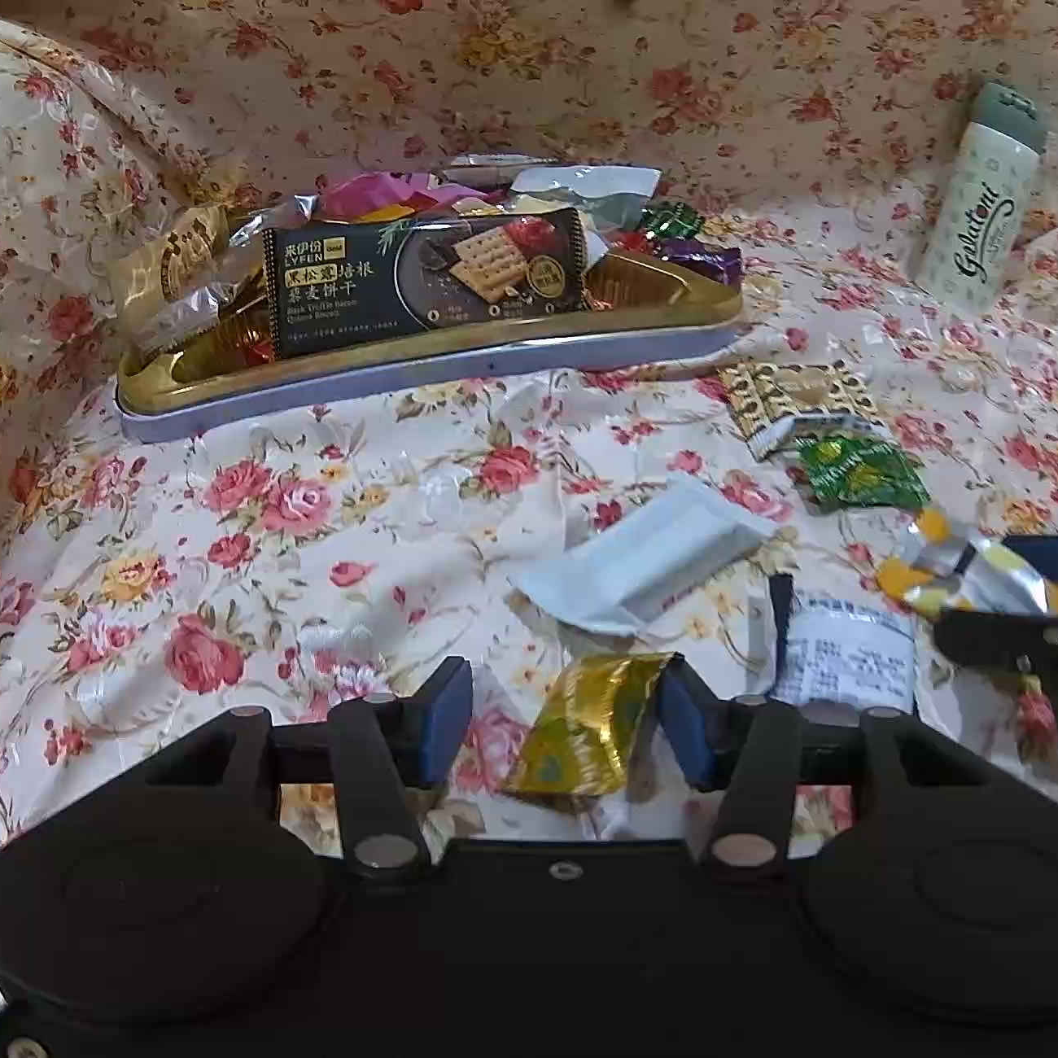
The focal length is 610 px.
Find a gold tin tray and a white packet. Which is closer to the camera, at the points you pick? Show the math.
Gold tin tray: pixel (649, 295), depth ≈ 26.2 cm
White packet: pixel (618, 582), depth ≈ 17.0 cm
Compare the depths: 17.0 < 26.2
Closer: white packet
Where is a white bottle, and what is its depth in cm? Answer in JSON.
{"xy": [1002, 145], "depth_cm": 28.1}
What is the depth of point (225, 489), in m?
0.212
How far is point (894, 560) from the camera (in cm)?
20.0
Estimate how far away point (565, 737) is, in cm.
14.4
